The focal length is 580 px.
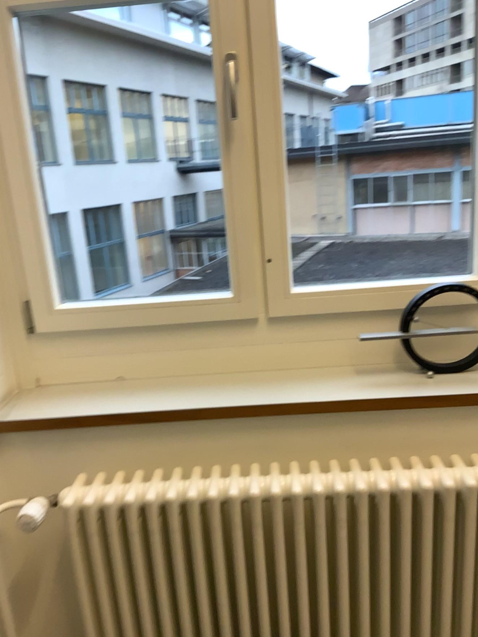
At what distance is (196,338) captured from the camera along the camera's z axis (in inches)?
61.0

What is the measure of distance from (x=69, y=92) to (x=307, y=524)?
3.42 meters

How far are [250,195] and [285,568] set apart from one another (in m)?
0.94

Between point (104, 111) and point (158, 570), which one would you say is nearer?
point (158, 570)

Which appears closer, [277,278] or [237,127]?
[237,127]

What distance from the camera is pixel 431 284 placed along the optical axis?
1.47 meters

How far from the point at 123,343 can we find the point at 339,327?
1.90 ft

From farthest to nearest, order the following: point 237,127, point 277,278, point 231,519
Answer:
point 277,278 → point 237,127 → point 231,519

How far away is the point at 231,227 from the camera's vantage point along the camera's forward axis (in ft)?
4.74

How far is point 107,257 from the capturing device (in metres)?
4.14

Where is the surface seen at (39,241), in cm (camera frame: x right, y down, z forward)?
(-51, -20, 148)

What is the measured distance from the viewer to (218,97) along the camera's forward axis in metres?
1.38

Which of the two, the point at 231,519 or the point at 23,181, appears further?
the point at 23,181

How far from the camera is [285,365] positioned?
155 cm

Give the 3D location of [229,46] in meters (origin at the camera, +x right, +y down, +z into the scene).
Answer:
(-0.02, -0.64, 1.35)

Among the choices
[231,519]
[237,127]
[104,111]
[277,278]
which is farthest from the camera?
[104,111]

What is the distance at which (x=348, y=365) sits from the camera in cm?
154

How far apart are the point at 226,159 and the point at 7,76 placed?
559 millimetres

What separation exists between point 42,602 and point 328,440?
0.86 m

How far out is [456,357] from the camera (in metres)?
1.52

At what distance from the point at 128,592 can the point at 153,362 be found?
0.56 meters

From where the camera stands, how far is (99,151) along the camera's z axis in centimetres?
394

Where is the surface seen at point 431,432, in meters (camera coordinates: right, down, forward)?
(0.46, 0.27, 1.39)
